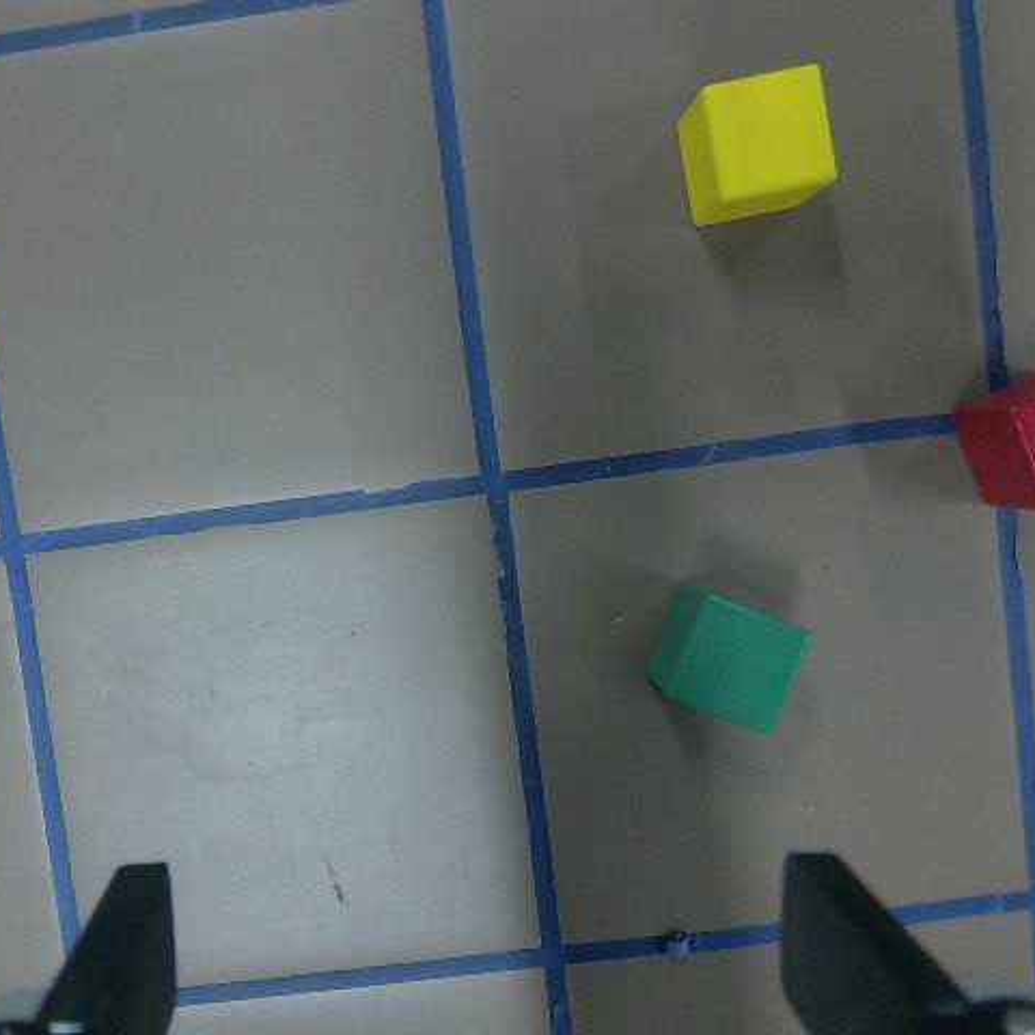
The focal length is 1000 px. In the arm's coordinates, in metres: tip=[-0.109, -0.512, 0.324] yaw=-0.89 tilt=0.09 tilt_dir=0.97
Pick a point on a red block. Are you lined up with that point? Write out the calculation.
Red block: pixel (1016, 432)
Spot straight below the gripper: (441, 623)
Offset right in the picture ≈ 0.247 m
Offset up in the picture ≈ 0.084 m
Picture right, in the arm's axes = (cos(yaw), sin(yaw)) = (cos(-0.89), sin(-0.89)) = (0.629, -0.777)
Picture up, in the arm's axes = (-sin(yaw), cos(yaw)) = (0.777, 0.629)
Move = offset right × picture right + offset up × picture up = 0.247 × (0.629, -0.777) + 0.084 × (0.777, 0.629) = (0.221, -0.139) m
Goal = tip + move = (-0.109, -0.512) + (0.221, -0.139) = (0.112, -0.651) m
Distance to move = √(0.221² + (-0.139)²) = 0.261 m
Lined up (within 0.02 m)? 0.261 ≥ 0.02, so no
